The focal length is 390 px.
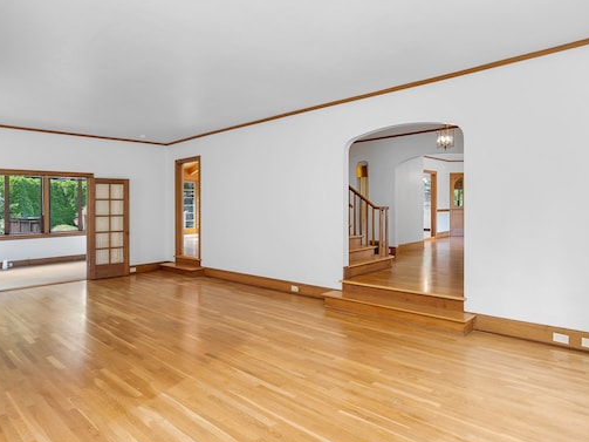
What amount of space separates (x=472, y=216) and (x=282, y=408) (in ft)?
9.94

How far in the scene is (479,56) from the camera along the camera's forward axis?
401 cm

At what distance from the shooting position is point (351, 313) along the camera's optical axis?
5190 mm

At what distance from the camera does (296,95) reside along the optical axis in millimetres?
5321

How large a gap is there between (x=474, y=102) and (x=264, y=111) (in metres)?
3.14

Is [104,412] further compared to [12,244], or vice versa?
[12,244]

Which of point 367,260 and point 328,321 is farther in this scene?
point 367,260

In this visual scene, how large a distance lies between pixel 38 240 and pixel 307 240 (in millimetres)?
7607

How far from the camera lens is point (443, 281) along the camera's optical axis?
5642mm

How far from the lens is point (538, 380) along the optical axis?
10.5 feet

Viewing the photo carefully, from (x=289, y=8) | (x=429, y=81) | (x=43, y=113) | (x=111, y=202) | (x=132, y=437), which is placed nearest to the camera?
(x=132, y=437)

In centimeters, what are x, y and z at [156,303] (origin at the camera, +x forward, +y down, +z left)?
(582, 122, 208)

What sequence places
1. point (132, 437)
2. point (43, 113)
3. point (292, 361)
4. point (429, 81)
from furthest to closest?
point (43, 113) > point (429, 81) > point (292, 361) > point (132, 437)

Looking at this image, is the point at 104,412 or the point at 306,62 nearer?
the point at 104,412

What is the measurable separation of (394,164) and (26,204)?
937cm

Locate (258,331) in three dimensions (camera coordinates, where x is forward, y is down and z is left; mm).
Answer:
(4476, 1255, 419)

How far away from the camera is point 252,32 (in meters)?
3.32

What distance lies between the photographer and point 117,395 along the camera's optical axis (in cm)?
293

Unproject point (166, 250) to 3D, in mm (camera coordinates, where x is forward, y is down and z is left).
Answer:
(9081, 681, 3004)

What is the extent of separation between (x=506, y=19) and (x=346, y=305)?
12.0 ft

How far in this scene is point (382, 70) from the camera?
14.4 feet

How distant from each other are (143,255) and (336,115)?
18.1ft

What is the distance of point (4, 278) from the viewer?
799 cm
